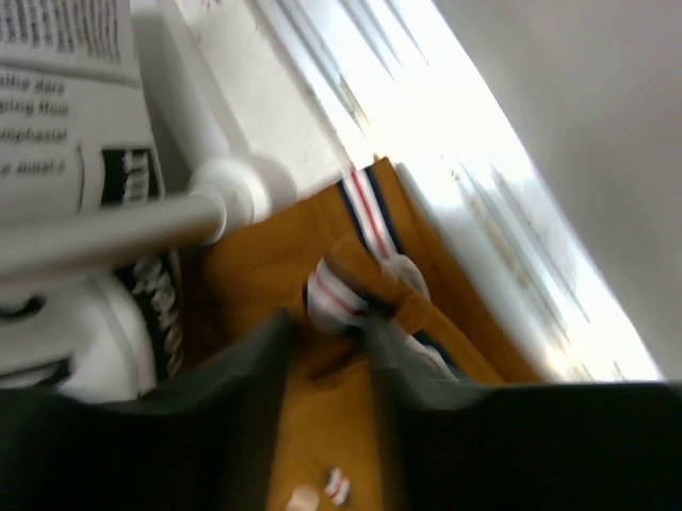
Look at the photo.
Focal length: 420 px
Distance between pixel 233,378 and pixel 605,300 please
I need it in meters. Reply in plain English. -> The real-world distance between pixel 233,378 and pixel 605,300 is approximately 0.205 m.
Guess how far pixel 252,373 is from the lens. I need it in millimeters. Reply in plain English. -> In this image, the depth of pixel 252,373 is roughly 95 mm.
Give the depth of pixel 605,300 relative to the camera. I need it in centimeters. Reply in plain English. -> The camera is separated from pixel 605,300 by 21.5 cm.
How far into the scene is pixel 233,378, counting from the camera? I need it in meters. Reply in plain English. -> The distance from the camera to pixel 233,378 is 0.084 m.
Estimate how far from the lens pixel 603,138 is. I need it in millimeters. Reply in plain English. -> The z-distance from the camera to pixel 603,138 is 194 mm.
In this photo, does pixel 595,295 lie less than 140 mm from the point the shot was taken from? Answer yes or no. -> No
